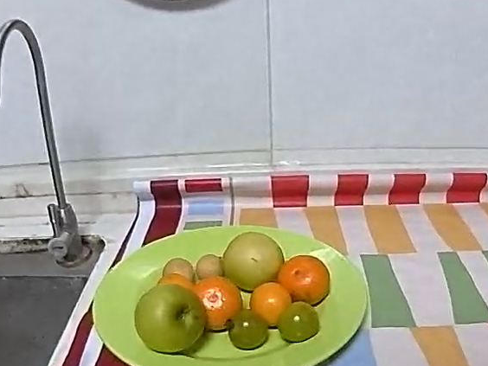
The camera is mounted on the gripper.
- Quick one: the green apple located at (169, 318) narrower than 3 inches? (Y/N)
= Y.
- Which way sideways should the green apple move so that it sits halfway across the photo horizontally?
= right
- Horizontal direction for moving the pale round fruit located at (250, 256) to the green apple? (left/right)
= left
